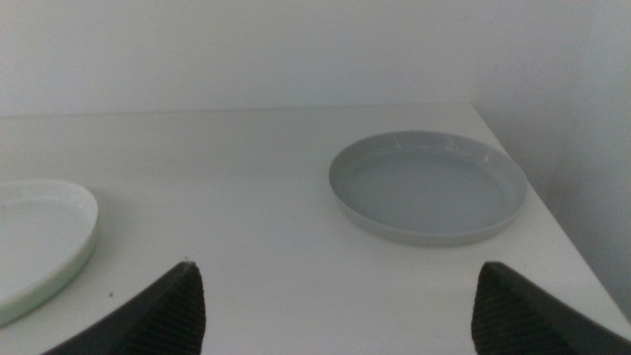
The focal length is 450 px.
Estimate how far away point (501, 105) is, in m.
0.625
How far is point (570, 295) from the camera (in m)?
0.320
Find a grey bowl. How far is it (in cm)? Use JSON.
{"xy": [425, 185], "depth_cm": 44.1}
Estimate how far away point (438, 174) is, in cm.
45.9
